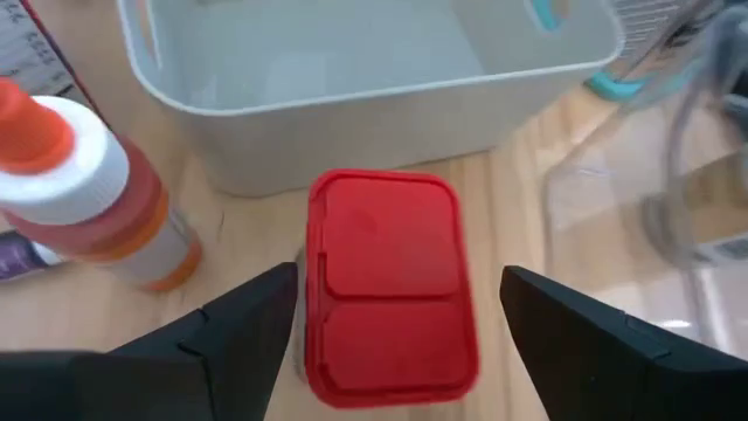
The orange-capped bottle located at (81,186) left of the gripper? yes
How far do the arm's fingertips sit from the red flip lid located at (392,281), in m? 0.007 m
